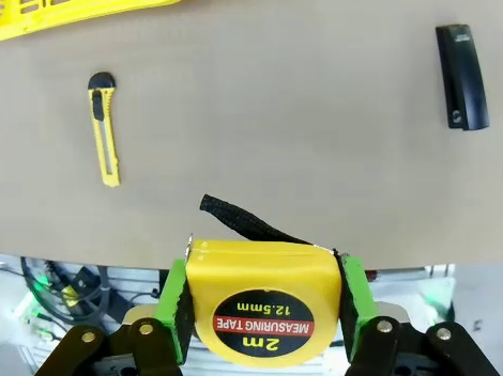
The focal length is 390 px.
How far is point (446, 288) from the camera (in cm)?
63.0
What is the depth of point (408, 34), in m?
0.39
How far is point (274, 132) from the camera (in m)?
0.44
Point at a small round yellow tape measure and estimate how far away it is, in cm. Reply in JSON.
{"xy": [264, 296], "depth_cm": 12.6}
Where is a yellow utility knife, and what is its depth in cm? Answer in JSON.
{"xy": [103, 85], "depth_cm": 43.4}
